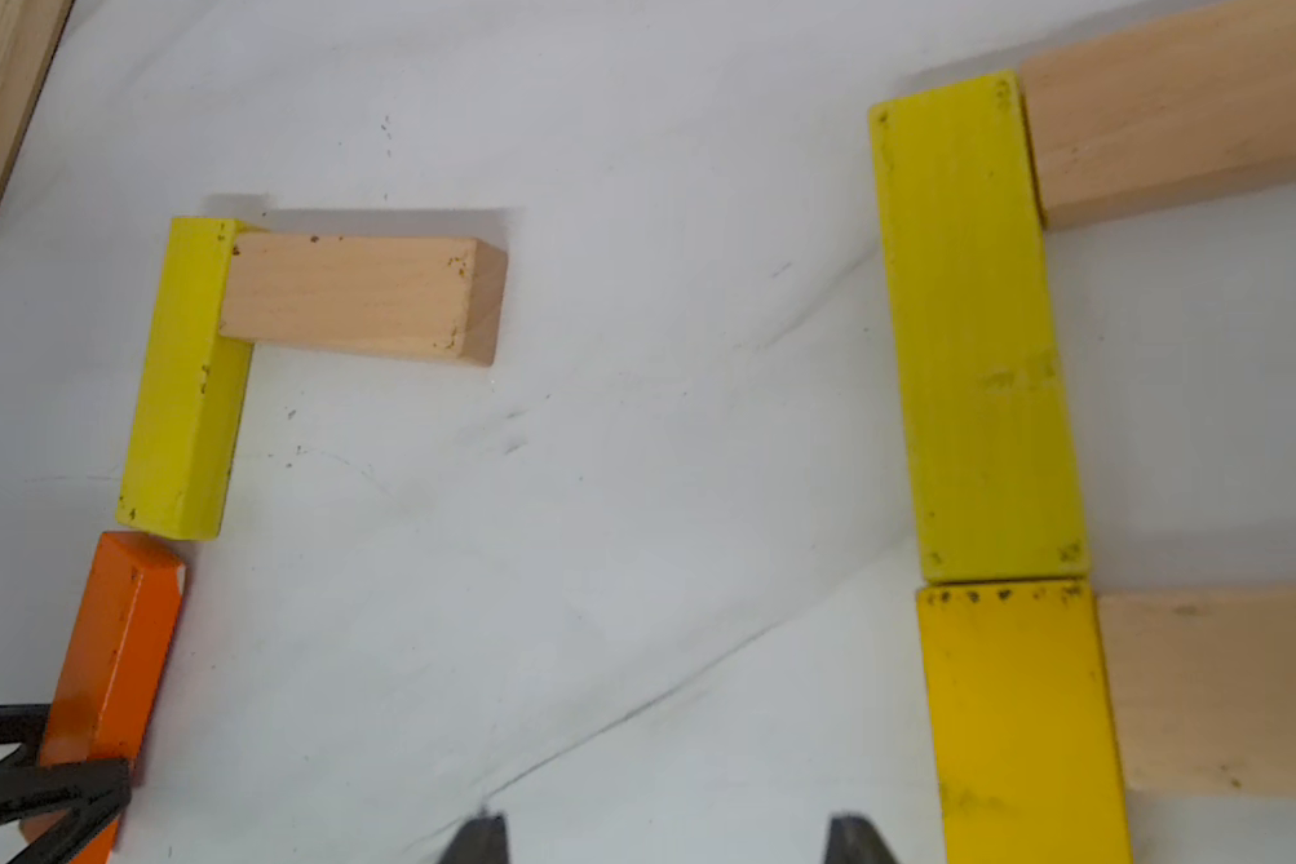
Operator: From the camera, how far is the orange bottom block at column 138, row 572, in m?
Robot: 0.247 m.
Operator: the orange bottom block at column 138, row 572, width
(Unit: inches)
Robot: 1.2 in.
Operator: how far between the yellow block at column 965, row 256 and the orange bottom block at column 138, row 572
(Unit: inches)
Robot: 9.2 in.
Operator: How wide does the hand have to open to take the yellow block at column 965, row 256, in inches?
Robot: 1.1 in.
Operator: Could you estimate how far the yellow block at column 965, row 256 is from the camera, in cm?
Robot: 16.5 cm.
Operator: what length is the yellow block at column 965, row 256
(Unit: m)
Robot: 0.088 m.
